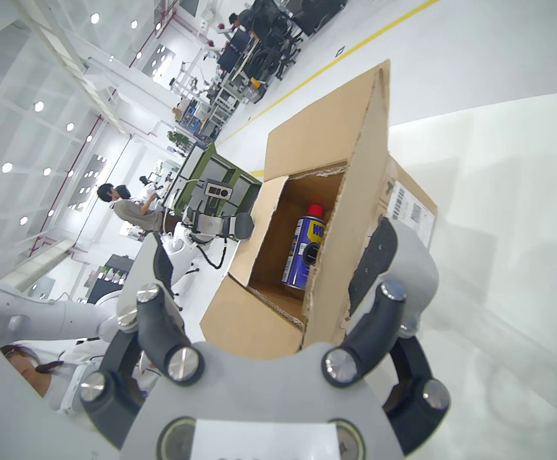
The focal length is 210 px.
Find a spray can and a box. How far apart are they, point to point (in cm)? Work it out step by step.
Spray can: pixel (310, 229), depth ≈ 44.3 cm
Box: pixel (327, 157), depth ≈ 31.5 cm
Gap across the image ≈ 11.5 cm
Depth gap = 44.3 − 31.5 = 12.8 cm
Total distance = √(gap across the image² + depth gap²) = √(11.5² + 12.8²) = 17.2 cm
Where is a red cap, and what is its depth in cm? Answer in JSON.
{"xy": [316, 210], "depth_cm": 45.9}
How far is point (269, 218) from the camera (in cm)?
40.5
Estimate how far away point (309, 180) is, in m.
0.386
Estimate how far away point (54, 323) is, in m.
0.430
